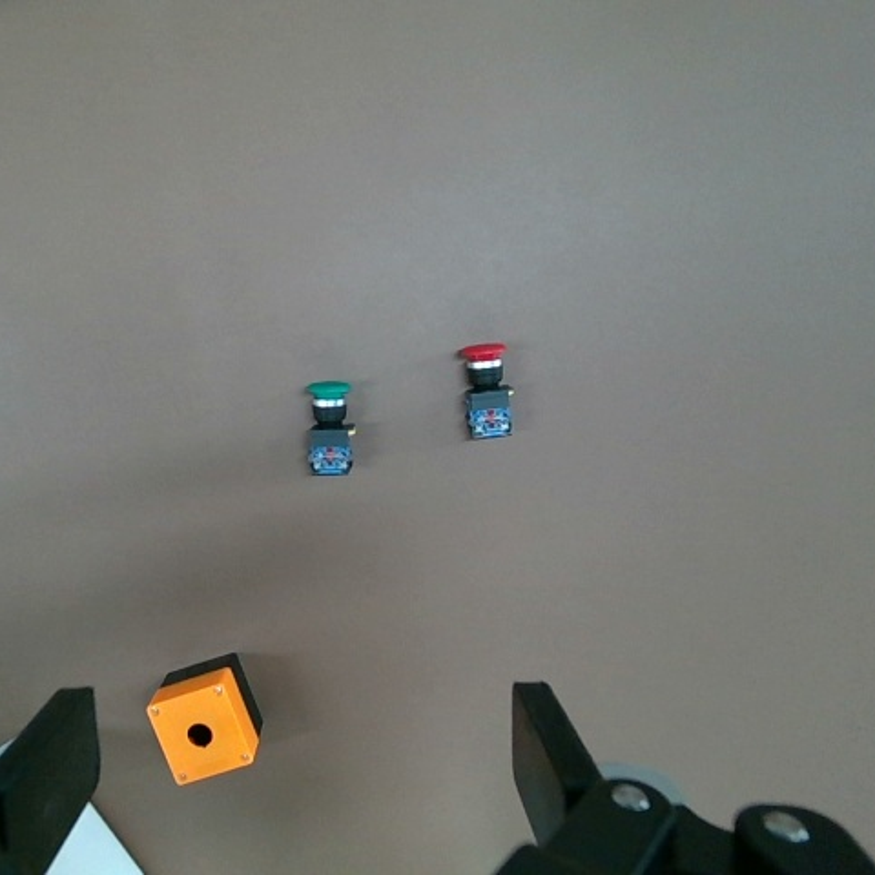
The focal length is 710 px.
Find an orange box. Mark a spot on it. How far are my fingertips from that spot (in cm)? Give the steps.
Where the fingertips would meet: at (305, 697), depth ≈ 16.4 cm
Orange box: at (205, 711), depth ≈ 60.9 cm
Forward = object depth - fingertip depth = 60.9 - 16.4 = 44.5 cm
Right of the fingertips ≈ -11.7 cm
Down from the fingertips ≈ 17.6 cm
Total distance = √(forward² + right² + down²) = √(44.5² + (-11.7)² + 17.6²) = 49.3 cm
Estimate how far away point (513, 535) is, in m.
0.639
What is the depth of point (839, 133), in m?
0.579
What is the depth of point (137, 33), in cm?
58.3
